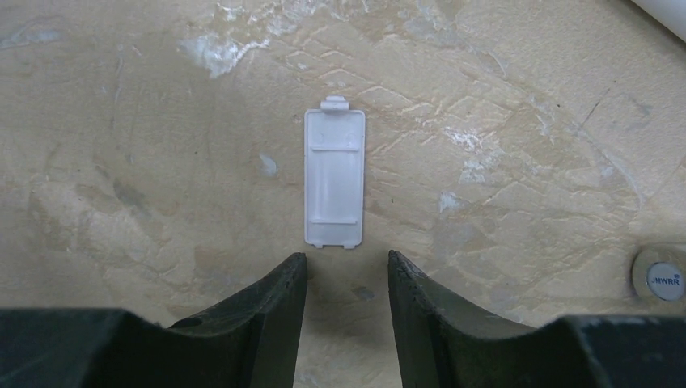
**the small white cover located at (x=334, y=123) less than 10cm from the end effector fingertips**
Yes

